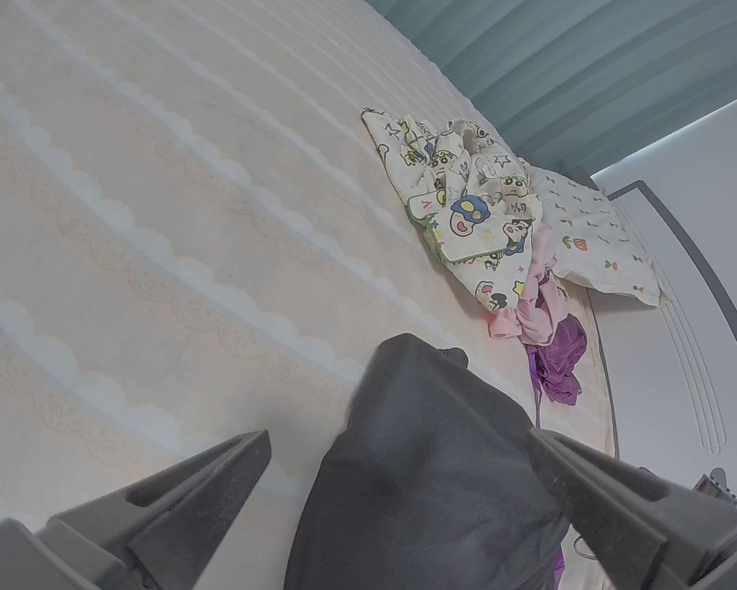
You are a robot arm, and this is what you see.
Is the camera more than 290 millimetres away from point (651, 337)?
Yes

Point (546, 96) to point (349, 495), how far? Measure in mm. Tell me briefly.
1667 millimetres or so.

What's the distance between point (612, 79) and point (423, 239)? Measure in mm. Answer in a sentence.
They're about 1546 millimetres apart.

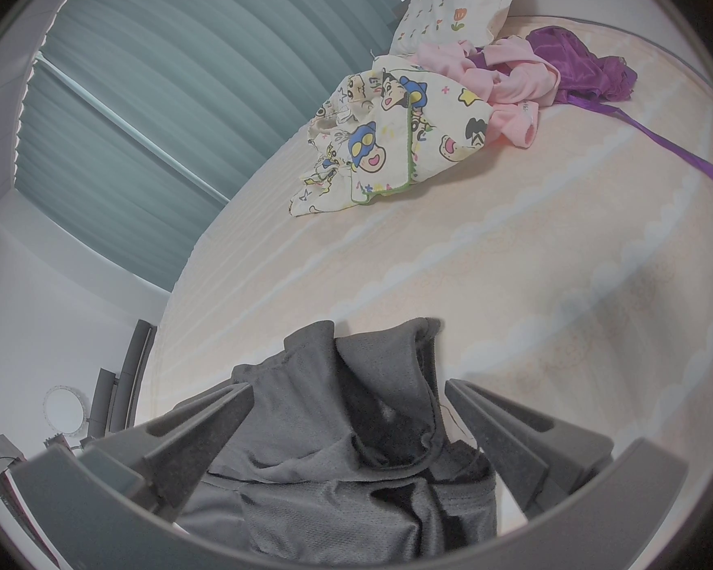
Is the camera more than 400 millimetres away from point (264, 355)?
No

Point (188, 318) to point (526, 381), how far? Measure in mm. Tell me briefly.
705 millimetres or so.

What's the distance between point (264, 355) and point (245, 305)? Measure in mm. Answer in a sentence.
They're about 117 millimetres apart.

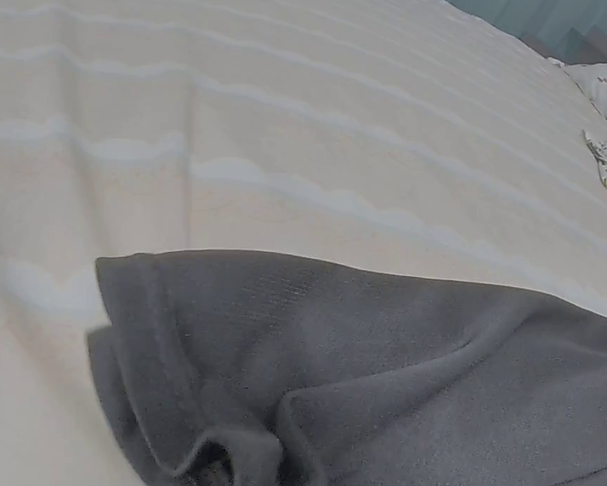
Is the camera more than 90 millimetres away from point (103, 123)?
Yes

Point (477, 206) to point (103, 123), how far? Measure in mm. Tell me briefly.
212 millimetres or so.

What's the distance between point (99, 79) and point (198, 207)? Measure in mm. Answer in a sentence.
They're about 108 millimetres apart.

